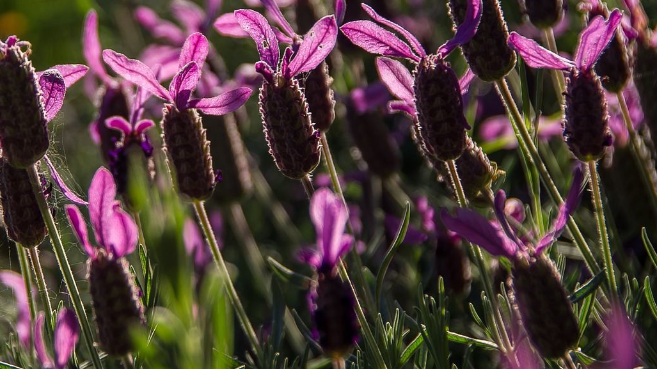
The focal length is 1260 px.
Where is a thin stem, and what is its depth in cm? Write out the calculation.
Pixel: (65, 267)
Opposite edges: (31, 166), (99, 368)
Apparent size = √((99 − 31)² + (368 − 166)²) = 213 px
Physical size ≈ 4.3 cm
Distance from the camera = focal length × physical size ÷ apparent size = 1260 × 4.3 ÷ 213 = 25.4 cm
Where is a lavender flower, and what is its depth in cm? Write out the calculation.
Pixel: (110, 264)
Opposite edges: (98, 169), (121, 354)
Apparent size = √((121 − 98)² + (354 − 169)²) = 186 px
Physical size ≈ 3.9 cm
Distance from the camera = focal length × physical size ÷ apparent size = 1260 × 3.9 ÷ 186 = 26.4 cm
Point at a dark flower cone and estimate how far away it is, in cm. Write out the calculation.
Pixel: (17, 108)
Opposite edges: (7, 48), (27, 167)
Apparent size = √((27 − 7)² + (167 − 48)²) = 121 px
Physical size ≈ 2.4 cm
Distance from the camera = focal length × physical size ÷ apparent size = 1260 × 2.4 ÷ 121 = 25.0 cm
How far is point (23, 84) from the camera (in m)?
0.250
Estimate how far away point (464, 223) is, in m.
0.251
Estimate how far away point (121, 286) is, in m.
0.260
